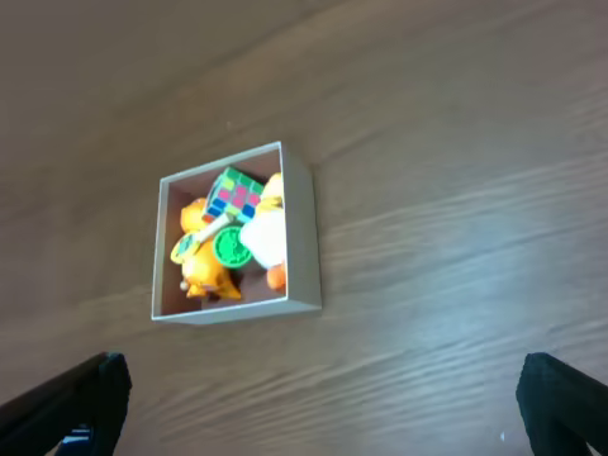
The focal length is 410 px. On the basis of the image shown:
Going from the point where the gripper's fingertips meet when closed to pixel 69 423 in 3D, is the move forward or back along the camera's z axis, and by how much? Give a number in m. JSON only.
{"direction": "back", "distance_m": 0.018}

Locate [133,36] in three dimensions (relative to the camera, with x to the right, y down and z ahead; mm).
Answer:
(-278, -314, 676)

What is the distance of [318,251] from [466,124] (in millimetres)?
241

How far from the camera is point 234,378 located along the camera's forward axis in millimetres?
537

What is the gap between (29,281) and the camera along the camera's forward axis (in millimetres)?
788

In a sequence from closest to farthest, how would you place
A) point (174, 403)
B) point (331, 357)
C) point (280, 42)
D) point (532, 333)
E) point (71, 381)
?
point (71, 381) < point (532, 333) < point (331, 357) < point (174, 403) < point (280, 42)

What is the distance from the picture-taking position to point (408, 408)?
17.05 inches

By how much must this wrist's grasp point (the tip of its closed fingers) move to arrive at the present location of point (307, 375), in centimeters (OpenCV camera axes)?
(0.1, 14.3, 39.9)

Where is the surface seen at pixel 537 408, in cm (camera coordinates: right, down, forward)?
(4.9, 3.8, 8.5)

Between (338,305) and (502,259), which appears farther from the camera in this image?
(338,305)

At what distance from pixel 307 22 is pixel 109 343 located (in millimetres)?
601

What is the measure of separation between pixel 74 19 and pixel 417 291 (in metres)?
0.64

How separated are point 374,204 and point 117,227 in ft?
1.52

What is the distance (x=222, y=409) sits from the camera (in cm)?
53.2

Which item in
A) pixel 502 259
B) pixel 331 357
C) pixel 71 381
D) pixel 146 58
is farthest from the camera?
pixel 146 58

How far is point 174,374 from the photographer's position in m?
0.58

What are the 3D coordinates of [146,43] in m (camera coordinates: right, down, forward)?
(-0.263, -0.309, 0.692)

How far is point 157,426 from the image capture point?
1.864 ft

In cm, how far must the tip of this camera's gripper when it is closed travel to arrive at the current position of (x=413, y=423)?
38.9

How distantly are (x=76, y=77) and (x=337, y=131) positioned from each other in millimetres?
514

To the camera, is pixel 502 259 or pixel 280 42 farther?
pixel 280 42

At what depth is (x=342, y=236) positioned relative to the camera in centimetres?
52.5

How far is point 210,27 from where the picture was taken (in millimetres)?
672

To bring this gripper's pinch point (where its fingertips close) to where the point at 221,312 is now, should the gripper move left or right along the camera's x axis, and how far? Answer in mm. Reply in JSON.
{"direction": "left", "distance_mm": 100}

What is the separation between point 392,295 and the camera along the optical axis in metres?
0.47

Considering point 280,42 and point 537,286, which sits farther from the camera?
point 280,42

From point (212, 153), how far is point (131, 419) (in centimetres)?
41.4
